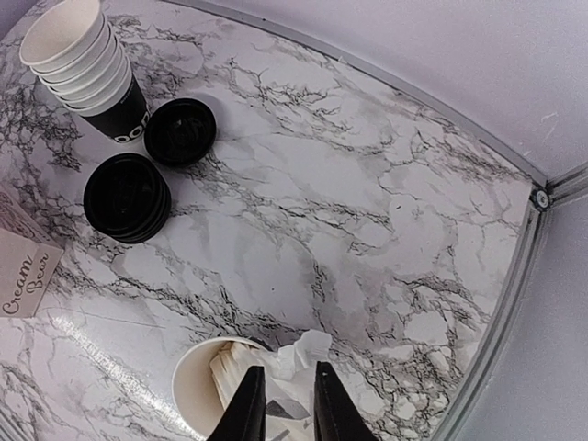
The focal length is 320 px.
gripper advance needed to reach the cup near x=64, y=32 = 8 inches
the cup near x=64, y=32 above/below tool axis (wrist cam) = up by 6 inches
the cup near x=64, y=32 horizontal offset from tool tip = left by 8 inches
